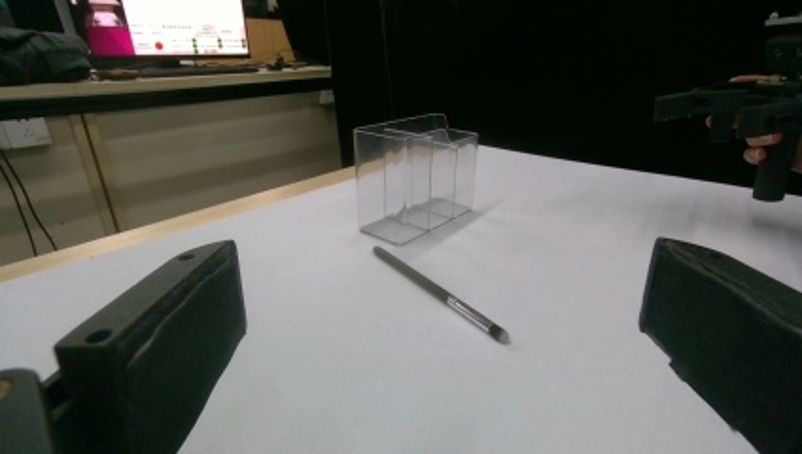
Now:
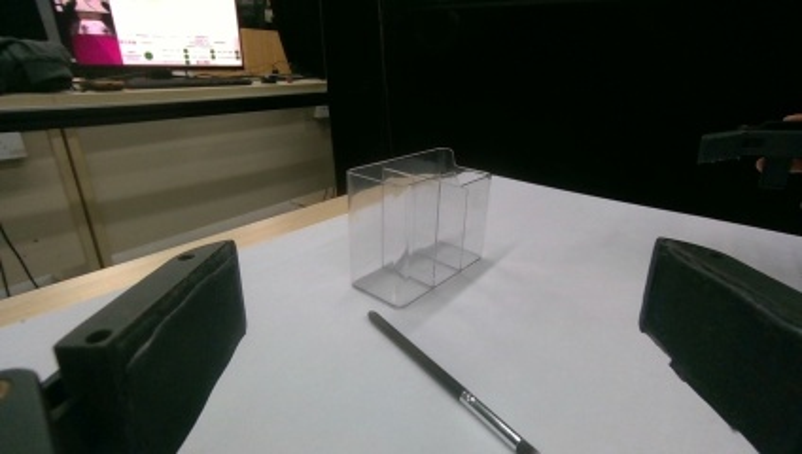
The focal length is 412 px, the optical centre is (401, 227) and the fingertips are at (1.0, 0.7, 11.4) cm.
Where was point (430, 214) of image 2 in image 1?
[425, 173]
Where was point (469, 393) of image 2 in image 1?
[455, 298]
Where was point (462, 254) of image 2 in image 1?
[454, 207]
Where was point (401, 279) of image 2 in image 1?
[401, 225]
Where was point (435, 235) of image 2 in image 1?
[430, 191]
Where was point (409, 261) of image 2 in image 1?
[407, 213]
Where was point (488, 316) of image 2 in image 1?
[475, 251]
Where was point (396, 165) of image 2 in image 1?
[396, 126]
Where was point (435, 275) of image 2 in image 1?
[430, 221]
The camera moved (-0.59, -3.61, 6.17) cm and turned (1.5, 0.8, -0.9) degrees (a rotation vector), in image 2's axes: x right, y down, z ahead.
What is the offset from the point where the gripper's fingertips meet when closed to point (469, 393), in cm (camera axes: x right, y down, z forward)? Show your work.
Match in image 1: (455, 298)
Lens distortion: small
Without the rotation = (455, 298) rotated by (-1.5, -0.8, 0.9) degrees = (448, 310)
Disparity in y = 310 - 393 = -83 px
Pixels from centre = 310 - 227 = 83 px
Depth = (focal length * move down - pixels from centre * move ahead) / disparity = (412 * (-3.61) - 83 * 6.17) / (-83) = (-1487.32 - 512.11) / (-83) = -1999.43 / (-83) = 24.1 cm
Right of the camera = (x - centre x) * depth / focal length = (469 - 401) * 24.1 / 412 = 4.0 cm
Down from the camera = (y - centre y) * depth / focal length = (393 - 227) * 24.1 / 412 = 9.7 cm
Offset = (right, down, depth) - fingertips = (4.0, 9.7, 24.1) - (1.0, 0.7, 11.4) = (3.0, 9.0, 12.7) cm
Would the fingertips close on that exact spot? no
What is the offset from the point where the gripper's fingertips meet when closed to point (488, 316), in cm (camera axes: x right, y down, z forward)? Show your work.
Match in image 1: (475, 251)
Lens distortion: small
Without the rotation = (475, 251) rotated by (-1.5, -0.8, 0.9) degrees = (469, 263)
Disparity in y = 263 - 316 = -53 px
Pixels from centre = 263 - 227 = 36 px
Depth = (focal length * move down - pixels from centre * move ahead) / disparity = (412 * (-3.61) - 36 * 6.17) / (-53) = (-1487.32 - 222.12) / (-53) = -1709.44 / (-53) = 32.3 cm
Right of the camera = (x - centre x) * depth / focal length = (488 - 401) * 32.3 / 412 = 6.8 cm
Down from the camera = (y - centre y) * depth / focal length = (316 - 227) * 32.3 / 412 = 7.0 cm
Offset = (right, down, depth) - fingertips = (6.8, 7.0, 32.3) - (1.0, 0.7, 11.4) = (5.8, 6.3, 20.9) cm
Would the fingertips close on that exact spot? no
